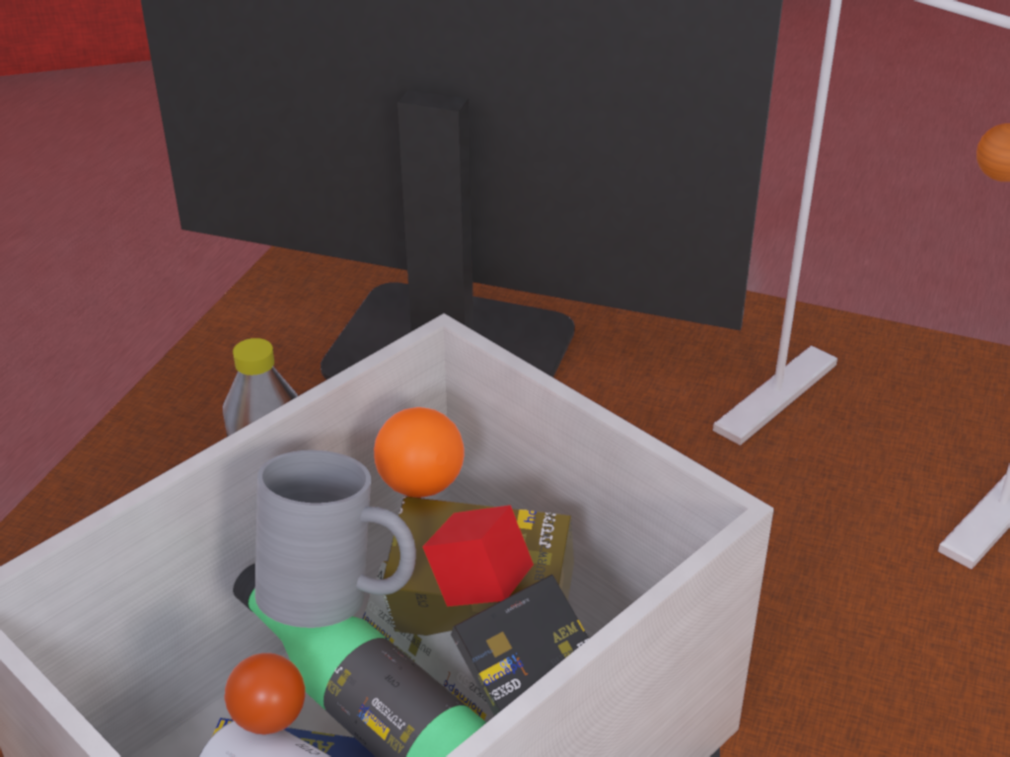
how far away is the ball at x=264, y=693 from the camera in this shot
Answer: 0.783 metres
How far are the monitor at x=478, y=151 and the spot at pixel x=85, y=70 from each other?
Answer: 2.525 metres
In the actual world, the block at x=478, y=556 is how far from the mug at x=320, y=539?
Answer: 0.099 metres
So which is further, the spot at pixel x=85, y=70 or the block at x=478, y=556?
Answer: the spot at pixel x=85, y=70
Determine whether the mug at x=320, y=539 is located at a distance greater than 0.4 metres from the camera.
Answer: yes
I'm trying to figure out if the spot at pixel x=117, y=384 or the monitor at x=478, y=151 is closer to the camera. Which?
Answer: the monitor at x=478, y=151
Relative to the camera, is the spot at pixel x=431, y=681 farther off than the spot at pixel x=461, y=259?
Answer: no
